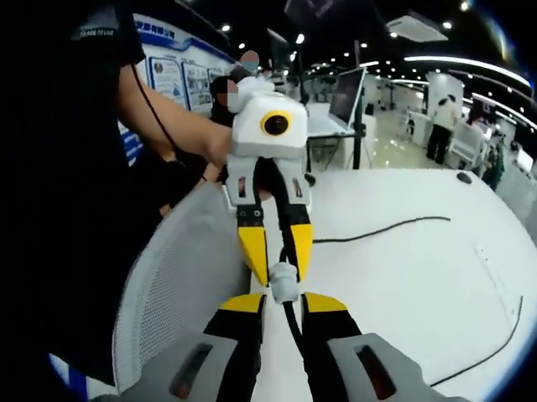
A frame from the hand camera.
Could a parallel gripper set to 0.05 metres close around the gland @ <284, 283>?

Yes.

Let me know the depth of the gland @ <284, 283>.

117 millimetres.

